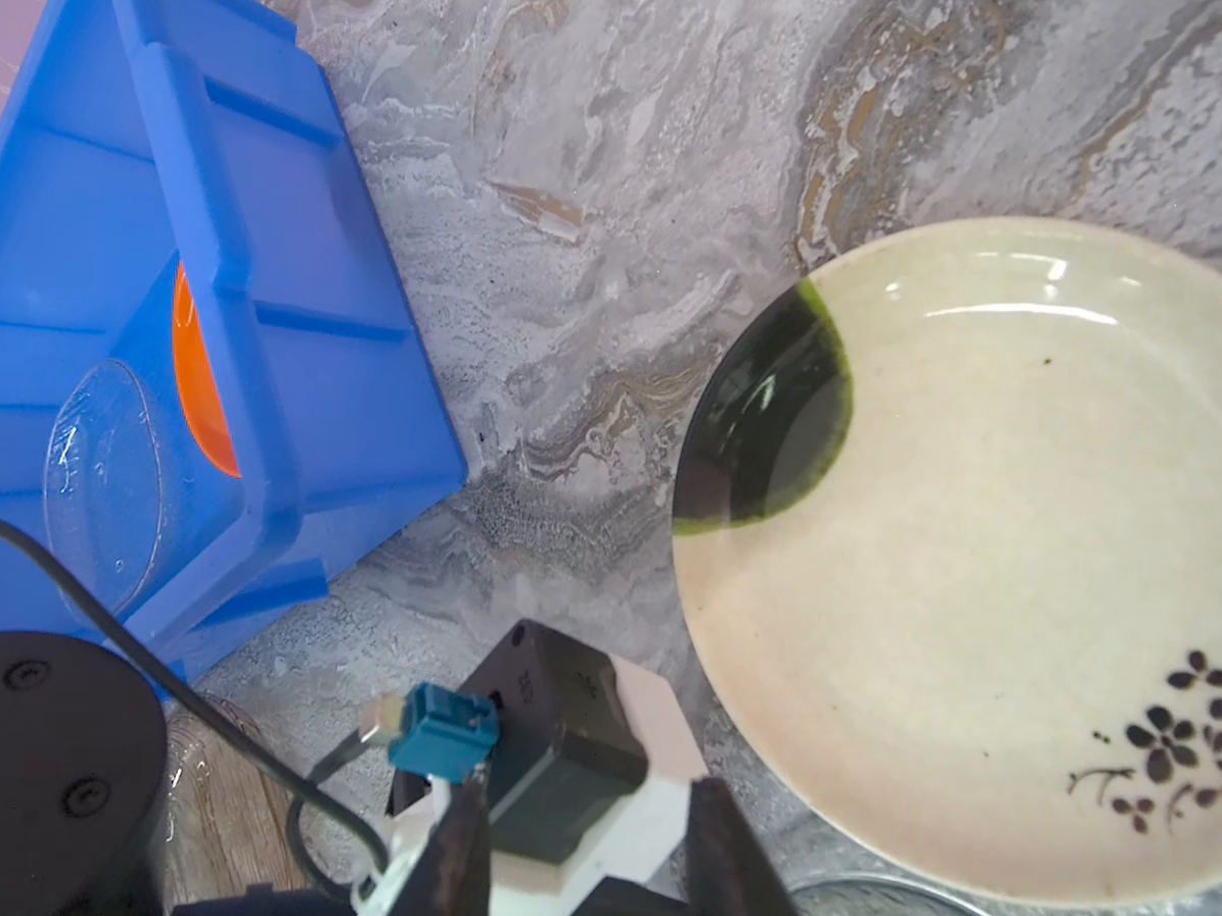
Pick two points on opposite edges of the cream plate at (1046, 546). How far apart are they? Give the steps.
Actual size ≈ 14.6 cm
Opposite edges: (932, 877), (1160, 247)
Size in pixels = sqrt((1160 - 932)^2 + (877 - 247)^2) = 670 px
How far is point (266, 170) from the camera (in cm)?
26.0
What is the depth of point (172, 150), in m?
0.222
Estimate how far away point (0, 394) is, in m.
0.458
